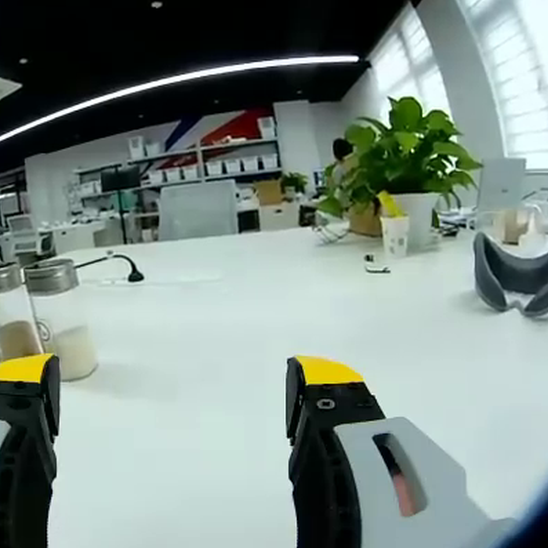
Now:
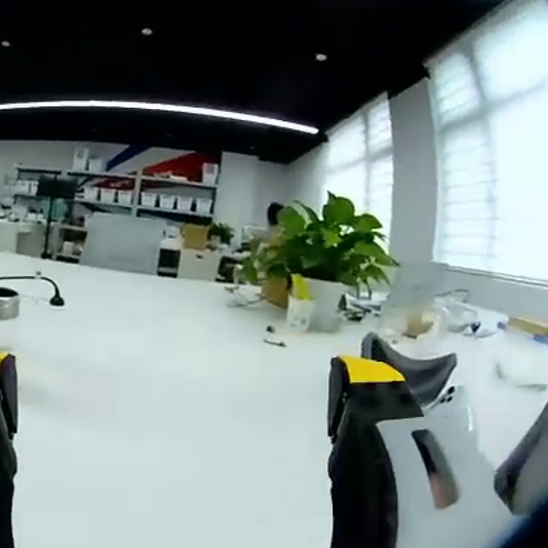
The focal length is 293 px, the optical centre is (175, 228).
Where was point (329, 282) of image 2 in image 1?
[417, 194]
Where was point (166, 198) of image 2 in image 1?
[231, 162]
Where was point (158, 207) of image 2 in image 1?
[225, 174]
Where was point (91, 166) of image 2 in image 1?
[149, 151]
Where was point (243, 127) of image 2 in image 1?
[285, 73]
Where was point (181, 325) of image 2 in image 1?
[272, 272]
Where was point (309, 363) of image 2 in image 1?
[418, 285]
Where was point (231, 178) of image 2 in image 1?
[289, 127]
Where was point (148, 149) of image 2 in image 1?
[200, 120]
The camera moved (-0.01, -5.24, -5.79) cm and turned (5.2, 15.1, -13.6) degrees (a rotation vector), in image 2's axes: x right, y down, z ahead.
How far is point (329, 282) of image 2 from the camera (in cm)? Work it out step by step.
Match in image 1: (417, 194)
Lens distortion: too large to triangulate
Depth ≈ 66.4 cm
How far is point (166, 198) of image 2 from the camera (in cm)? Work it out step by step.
Match in image 1: (231, 162)
Lens distortion: small
Corrected for the turn = (231, 162) rotated by (-5.2, -15.1, 13.6) degrees = (164, 196)
Parallax in x = 164 − 166 = -2 px, too small to triangulate
Depth ≈ 528.6 cm
